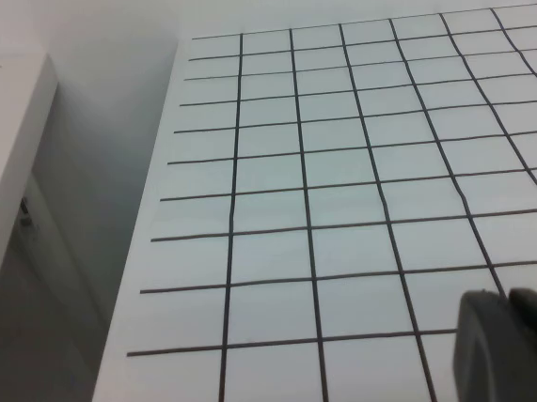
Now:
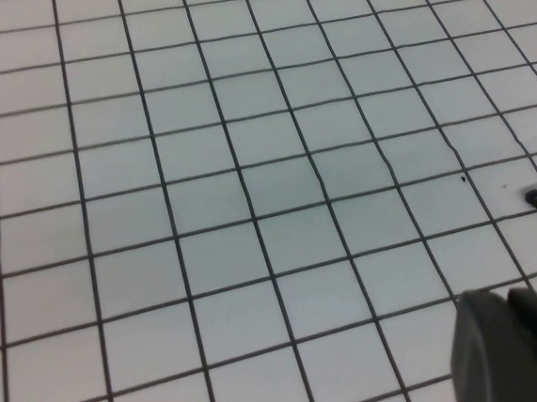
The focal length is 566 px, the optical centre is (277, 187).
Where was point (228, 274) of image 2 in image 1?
hidden
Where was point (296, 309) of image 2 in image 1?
hidden
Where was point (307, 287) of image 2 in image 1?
hidden
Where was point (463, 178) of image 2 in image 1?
out of view
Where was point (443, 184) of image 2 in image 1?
out of view
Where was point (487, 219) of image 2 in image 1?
out of view
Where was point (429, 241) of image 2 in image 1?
out of view
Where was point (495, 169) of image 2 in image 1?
out of view
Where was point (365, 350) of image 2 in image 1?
out of view
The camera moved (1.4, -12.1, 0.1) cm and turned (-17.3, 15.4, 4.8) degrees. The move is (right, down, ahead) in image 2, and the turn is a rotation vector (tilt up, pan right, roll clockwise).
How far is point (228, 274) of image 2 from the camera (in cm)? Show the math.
Same point in image 1: hidden, so can't triangulate
Estimated depth: about 40.9 cm
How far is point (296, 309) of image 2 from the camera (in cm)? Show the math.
Same point in image 1: hidden, so can't triangulate
Estimated depth: about 39.9 cm
